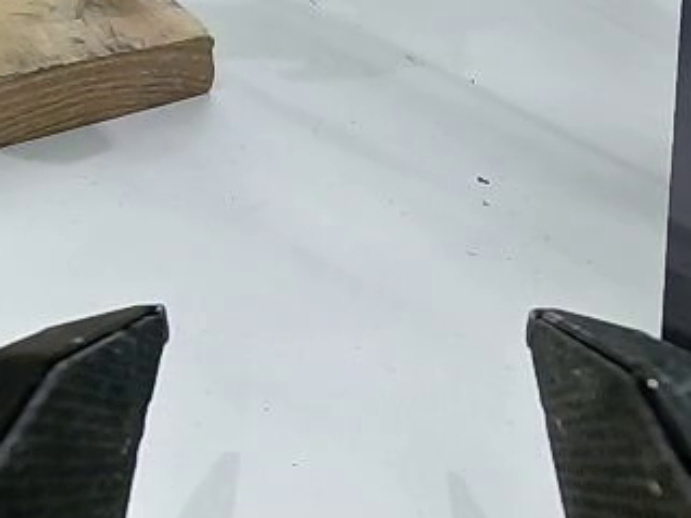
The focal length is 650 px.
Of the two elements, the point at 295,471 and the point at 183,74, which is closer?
the point at 295,471

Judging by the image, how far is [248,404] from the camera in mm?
164

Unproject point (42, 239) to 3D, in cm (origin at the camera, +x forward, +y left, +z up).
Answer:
(18.0, 8.2, 0.5)

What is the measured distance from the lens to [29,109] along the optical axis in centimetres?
19.6

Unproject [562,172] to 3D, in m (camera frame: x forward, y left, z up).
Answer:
(0.287, -0.095, 0.038)

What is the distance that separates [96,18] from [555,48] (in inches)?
10.23

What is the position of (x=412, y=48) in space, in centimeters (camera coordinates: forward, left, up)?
(32.5, -3.3, 10.2)

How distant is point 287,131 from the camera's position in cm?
24.9

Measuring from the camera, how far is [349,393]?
0.175 m

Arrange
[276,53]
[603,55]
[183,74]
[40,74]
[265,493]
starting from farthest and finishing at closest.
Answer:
[603,55], [276,53], [183,74], [40,74], [265,493]

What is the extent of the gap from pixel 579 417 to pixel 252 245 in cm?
13.7

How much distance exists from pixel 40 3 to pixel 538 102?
22.1cm

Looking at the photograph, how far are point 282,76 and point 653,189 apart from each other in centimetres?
17.4

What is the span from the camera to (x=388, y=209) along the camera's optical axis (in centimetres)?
23.5

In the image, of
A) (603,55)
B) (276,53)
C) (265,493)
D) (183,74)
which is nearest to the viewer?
(265,493)

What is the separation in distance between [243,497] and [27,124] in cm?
12.9

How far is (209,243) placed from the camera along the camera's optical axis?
19.7cm

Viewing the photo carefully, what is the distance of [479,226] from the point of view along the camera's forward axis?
24.3 cm

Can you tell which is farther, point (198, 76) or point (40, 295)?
point (198, 76)

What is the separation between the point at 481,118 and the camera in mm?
299

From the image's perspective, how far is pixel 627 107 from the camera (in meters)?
0.352

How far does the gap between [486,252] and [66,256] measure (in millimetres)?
137

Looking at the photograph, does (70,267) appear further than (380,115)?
No
